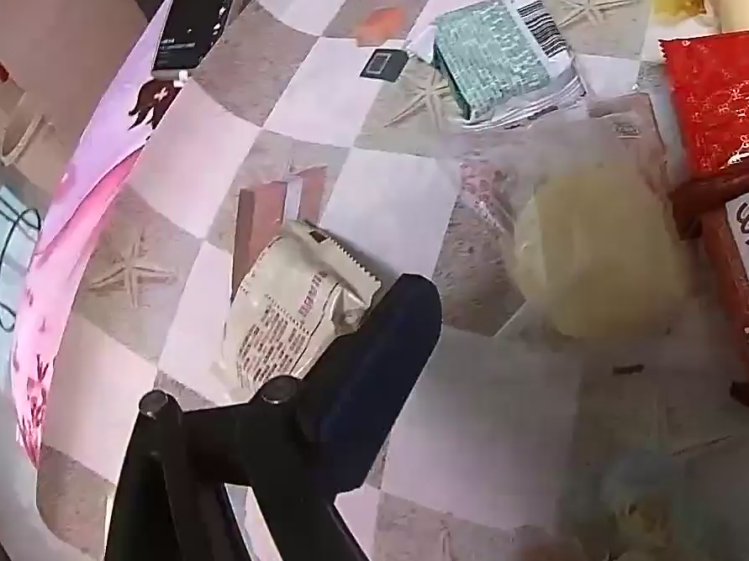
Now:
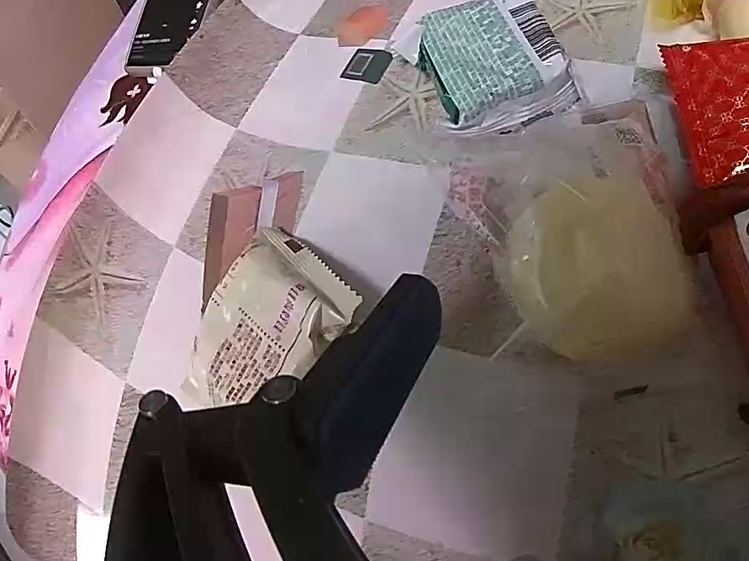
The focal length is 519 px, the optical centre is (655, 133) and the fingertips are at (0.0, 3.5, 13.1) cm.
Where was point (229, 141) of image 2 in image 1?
[255, 140]
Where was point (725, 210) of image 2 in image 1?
[717, 198]
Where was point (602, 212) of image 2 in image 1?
[598, 202]
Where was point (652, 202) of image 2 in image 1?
[648, 191]
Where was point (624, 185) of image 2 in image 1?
[620, 175]
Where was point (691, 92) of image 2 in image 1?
[690, 85]
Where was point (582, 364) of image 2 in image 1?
[582, 344]
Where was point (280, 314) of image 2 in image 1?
[304, 300]
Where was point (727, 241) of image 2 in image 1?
[718, 227]
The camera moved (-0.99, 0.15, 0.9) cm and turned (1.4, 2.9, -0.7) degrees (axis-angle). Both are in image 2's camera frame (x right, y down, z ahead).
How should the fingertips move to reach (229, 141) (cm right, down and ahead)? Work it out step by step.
In image 1: (255, 140)
Lens distortion: too large to triangulate
Depth by eye: about 18.1 cm
Right of the camera: about -19.9 cm
Down from the camera: about 0.4 cm
From the fingertips = (right, down, depth) - fingertips = (-19.9, 0.4, 18.1) - (0.0, 3.5, 13.1) = (-19.9, -3.1, 5.0) cm
If I closed now, would that point be between the fingertips? no
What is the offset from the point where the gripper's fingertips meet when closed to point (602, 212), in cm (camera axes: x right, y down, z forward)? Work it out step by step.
In image 1: (598, 202)
Lens distortion: small
Without the rotation = (598, 202) rotated by (-1.4, -2.9, 0.7) degrees = (570, 215)
Shift in x = 570 - 602 = -32 px
Pixels from centre = 570 - 655 = -85 px
Depth = (focal length * move right - pixels from centre * move ahead) / shift = (519 * (-0.99) - (-85) * 0.9) / (-32) = (-513.81 - (-76.5)) / (-32) = -437.31 / (-32) = 13.7 cm
Right of the camera = (x - centre x) * depth / focal length = (602 - 655) * 13.7 / 519 = -1.4 cm
Down from the camera = (y - centre y) * depth / focal length = (212 - 133) * 13.7 / 519 = 2.1 cm
From the fingertips = (right, down, depth) - fingertips = (-1.4, 2.1, 13.7) - (0.0, 3.5, 13.1) = (-1.4, -1.4, 0.6) cm
If I closed now, would that point be between the fingertips? maybe
